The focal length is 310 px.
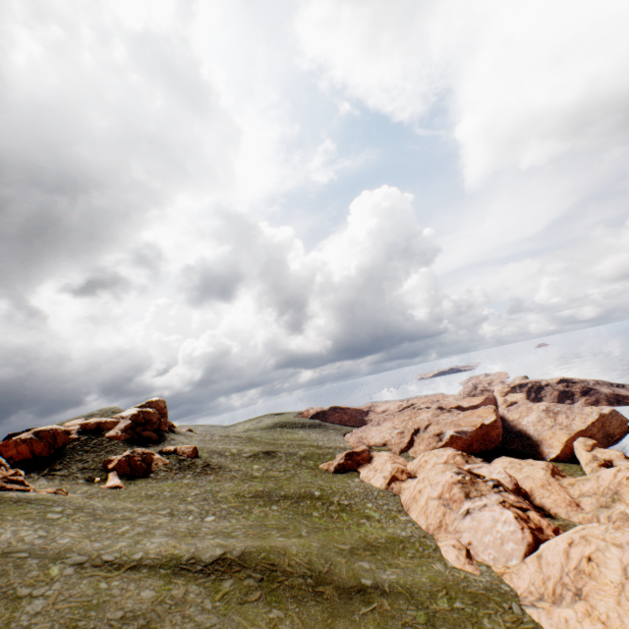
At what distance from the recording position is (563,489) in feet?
147

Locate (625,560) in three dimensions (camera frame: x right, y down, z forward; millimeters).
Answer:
(21141, 16733, 21375)

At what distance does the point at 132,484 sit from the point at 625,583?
162 ft

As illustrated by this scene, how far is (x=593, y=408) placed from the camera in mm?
76188

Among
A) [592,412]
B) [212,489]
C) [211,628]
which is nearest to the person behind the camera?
[211,628]

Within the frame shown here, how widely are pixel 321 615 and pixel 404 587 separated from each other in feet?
24.7

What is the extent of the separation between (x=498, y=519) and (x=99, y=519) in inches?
1404

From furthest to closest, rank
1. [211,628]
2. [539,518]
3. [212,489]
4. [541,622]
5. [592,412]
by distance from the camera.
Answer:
[592,412]
[212,489]
[539,518]
[541,622]
[211,628]

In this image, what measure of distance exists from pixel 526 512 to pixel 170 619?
32.7m

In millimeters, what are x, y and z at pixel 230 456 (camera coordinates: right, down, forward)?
(-15004, 25358, 56156)

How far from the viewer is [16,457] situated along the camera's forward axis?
43.2 meters

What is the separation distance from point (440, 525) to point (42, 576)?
112ft

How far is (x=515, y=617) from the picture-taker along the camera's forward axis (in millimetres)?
21094

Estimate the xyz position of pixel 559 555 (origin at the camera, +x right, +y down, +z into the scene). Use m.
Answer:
(18.72, 18.42, 24.02)

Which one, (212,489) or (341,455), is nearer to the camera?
(212,489)

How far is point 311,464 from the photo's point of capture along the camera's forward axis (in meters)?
58.8

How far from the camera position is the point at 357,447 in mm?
72250

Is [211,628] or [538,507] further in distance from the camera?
[538,507]

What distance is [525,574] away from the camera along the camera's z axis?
25.1 meters

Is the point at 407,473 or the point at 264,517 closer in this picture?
the point at 264,517

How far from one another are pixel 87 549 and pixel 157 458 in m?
28.9

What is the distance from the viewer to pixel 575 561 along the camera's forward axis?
23.1m

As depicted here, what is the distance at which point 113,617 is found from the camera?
52.7ft
